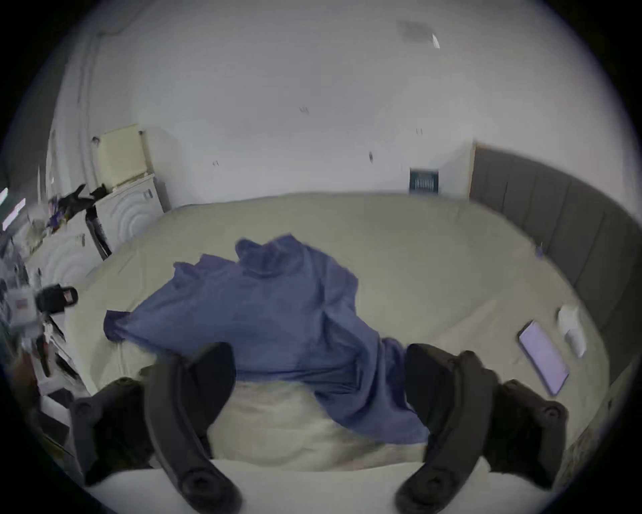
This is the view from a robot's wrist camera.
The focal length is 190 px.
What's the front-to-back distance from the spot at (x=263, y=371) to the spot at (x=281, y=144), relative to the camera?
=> 0.729m
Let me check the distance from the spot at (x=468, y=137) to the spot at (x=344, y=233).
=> 0.961m
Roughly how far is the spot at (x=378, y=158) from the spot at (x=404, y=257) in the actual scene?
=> 0.710m
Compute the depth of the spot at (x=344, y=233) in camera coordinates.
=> 0.564m
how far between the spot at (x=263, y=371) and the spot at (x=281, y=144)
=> 1.075m
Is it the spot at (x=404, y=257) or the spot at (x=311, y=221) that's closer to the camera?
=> The spot at (x=404, y=257)
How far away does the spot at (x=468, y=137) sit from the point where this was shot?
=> 0.700m
